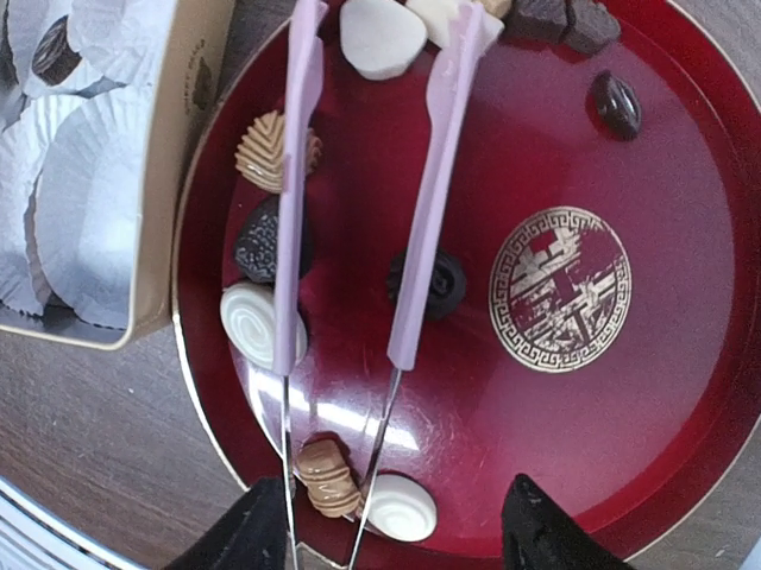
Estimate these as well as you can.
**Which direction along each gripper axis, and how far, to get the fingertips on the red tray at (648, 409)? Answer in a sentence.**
In the end effector's own frame, reaching the red tray at (648, 409) takes a move of 13.2 cm right, 4.0 cm down and 6.7 cm forward.

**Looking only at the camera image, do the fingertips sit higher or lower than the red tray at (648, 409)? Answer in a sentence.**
In the camera image, the fingertips appear lower than the red tray at (648, 409).

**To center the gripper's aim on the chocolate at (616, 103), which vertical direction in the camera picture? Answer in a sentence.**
To face the chocolate at (616, 103) head-on, the arm should shift in its camera frame up.

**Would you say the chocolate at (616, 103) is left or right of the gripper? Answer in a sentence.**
Relative to the end effector, the chocolate at (616, 103) falls on the right.

